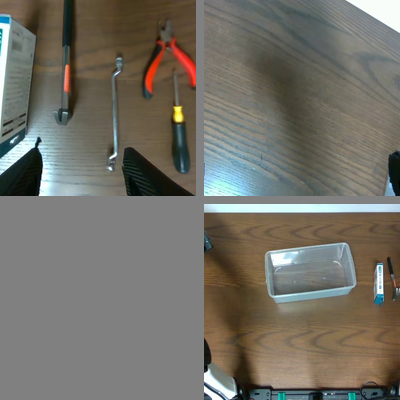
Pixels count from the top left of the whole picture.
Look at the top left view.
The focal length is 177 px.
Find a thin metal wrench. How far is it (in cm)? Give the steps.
Location: (115, 111)
Edge pixels: (111, 171), (118, 55)
Size in the image = sqrt((118 - 111)^2 + (171 - 55)^2) = 116 px
Physical size: about 16.8 cm
Depth = focal length * physical size / size in the image = 177 * 16.8 / 116 = 25.6 cm
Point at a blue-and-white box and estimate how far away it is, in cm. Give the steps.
Location: (7, 84)
Edge pixels: (2, 156), (13, 19)
Size in the image = sqrt((13 - 2)^2 + (156 - 19)^2) = 137 px
Physical size: about 14.6 cm
Depth = focal length * physical size / size in the image = 177 * 14.6 / 137 = 18.9 cm
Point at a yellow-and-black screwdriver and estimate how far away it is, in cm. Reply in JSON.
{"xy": [179, 135], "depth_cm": 24.9}
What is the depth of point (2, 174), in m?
0.07
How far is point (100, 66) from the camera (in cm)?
25.3
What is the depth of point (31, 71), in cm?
25.1
